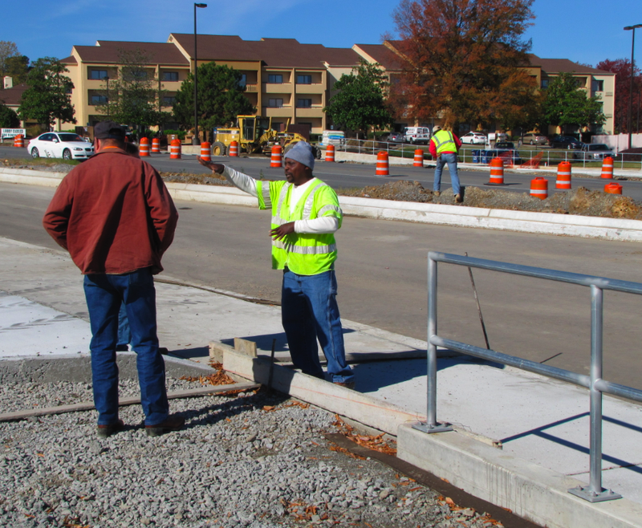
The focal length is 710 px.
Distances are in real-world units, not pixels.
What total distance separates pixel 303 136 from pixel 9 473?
4537 cm

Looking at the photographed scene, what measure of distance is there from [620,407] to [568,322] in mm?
2511

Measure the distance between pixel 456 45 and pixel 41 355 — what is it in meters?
43.0

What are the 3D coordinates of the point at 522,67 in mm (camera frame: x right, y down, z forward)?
(13722, -13340, 48375)

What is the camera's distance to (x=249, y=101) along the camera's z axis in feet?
262

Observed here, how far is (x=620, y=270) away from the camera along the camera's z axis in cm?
1002

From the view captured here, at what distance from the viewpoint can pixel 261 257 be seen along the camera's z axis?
11133mm

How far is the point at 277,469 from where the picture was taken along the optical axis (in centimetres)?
371

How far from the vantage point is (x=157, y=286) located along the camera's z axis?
849 cm

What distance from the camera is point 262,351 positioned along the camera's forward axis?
5.82 meters

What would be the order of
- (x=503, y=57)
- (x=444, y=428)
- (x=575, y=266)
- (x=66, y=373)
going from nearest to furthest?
1. (x=444, y=428)
2. (x=66, y=373)
3. (x=575, y=266)
4. (x=503, y=57)

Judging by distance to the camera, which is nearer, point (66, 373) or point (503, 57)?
point (66, 373)

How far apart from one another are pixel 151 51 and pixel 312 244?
262ft

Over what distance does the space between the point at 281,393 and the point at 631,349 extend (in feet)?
10.9

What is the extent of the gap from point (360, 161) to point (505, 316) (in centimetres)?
3390

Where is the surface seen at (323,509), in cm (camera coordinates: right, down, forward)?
(1, 113, 329)

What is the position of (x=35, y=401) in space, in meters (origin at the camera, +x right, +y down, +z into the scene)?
(-1.89, 0.91, 4.72)

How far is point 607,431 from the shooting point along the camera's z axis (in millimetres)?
4328

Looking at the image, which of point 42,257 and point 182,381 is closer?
point 182,381

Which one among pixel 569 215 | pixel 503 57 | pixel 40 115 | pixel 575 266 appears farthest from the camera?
pixel 40 115

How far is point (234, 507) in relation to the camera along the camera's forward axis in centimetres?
329

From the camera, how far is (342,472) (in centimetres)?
368
